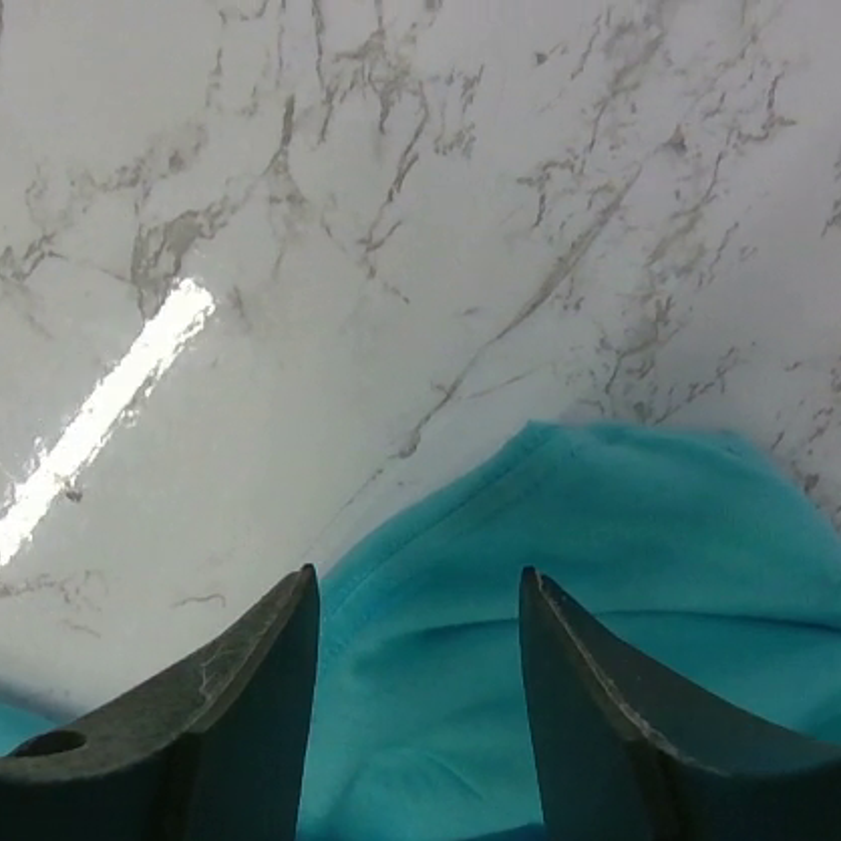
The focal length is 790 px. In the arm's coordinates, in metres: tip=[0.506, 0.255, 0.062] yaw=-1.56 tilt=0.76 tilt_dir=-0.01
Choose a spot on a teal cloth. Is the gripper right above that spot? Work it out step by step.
Teal cloth: pixel (679, 534)
Going straight down, the gripper lands at: (416, 566)
Offset right in the picture ≈ 0.056 m
Offset up in the picture ≈ 0.008 m
Picture right, in the arm's axes = (cos(yaw), sin(yaw)) = (cos(-1.56), sin(-1.56)) = (0.011, -1.000)
Picture up, in the arm's axes = (-sin(yaw), cos(yaw)) = (1.000, 0.011)
Move = offset right * picture right + offset up * picture up = 0.056 * (0.011, -1.000) + 0.008 * (1.000, 0.011) = (0.009, -0.056) m
New position = tip + move = (0.506, 0.255) + (0.009, -0.056) = (0.515, 0.199) m
Distance to move = sqrt(0.009^2 + (-0.056)^2) = 0.057 m
Lined up (within 0.02 m)? 0.057 >= 0.02, so no
